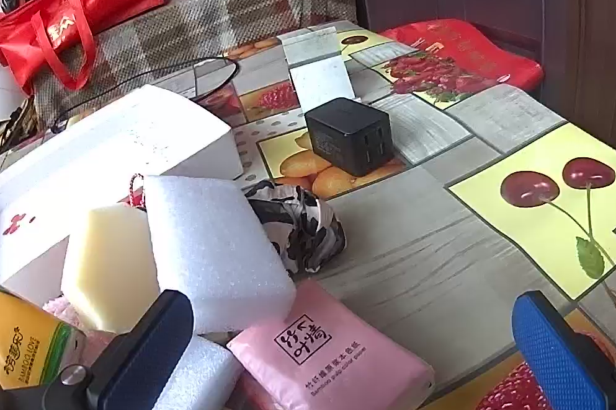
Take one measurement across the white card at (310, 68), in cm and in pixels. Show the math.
Real span: about 5.6 cm
Edges: (290, 75), (343, 59)
Span in the image = sqrt((343 - 290)^2 + (75 - 59)^2) = 55 px
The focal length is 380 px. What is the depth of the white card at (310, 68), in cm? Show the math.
Distance = focal length * real span / span in the image = 380 * 5.6 / 55 = 38.7 cm
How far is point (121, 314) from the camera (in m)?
0.141
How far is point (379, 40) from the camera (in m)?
0.528
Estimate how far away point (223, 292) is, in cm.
12.9
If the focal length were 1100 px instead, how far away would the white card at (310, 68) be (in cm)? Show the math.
Distance = focal length * real span / span in the image = 1100 * 5.6 / 55 = 112.0 cm
